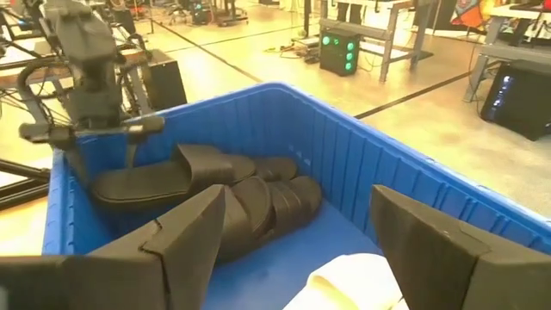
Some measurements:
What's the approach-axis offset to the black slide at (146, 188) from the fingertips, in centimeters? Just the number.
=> 31.4
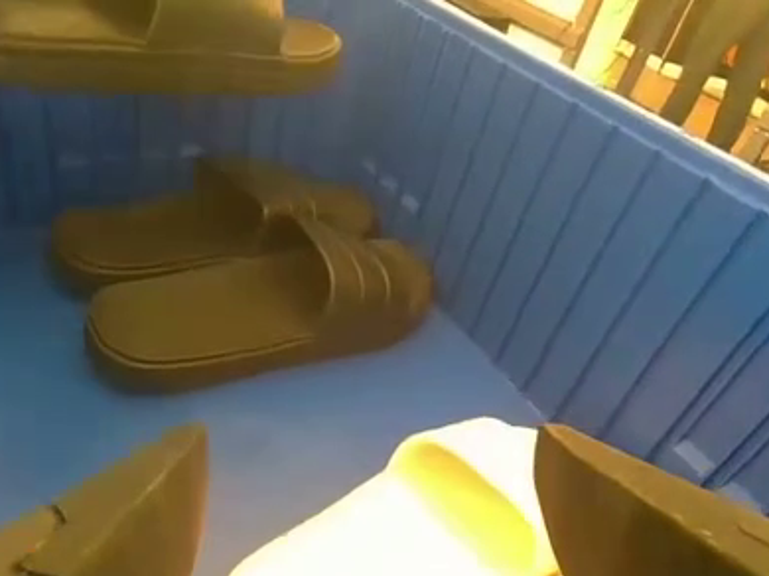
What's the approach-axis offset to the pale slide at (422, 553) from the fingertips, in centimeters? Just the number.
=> 16.6
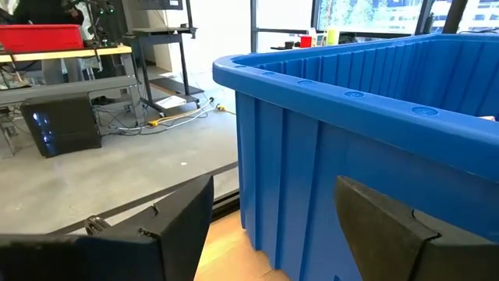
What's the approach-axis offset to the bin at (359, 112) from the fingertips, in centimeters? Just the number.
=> 1.6
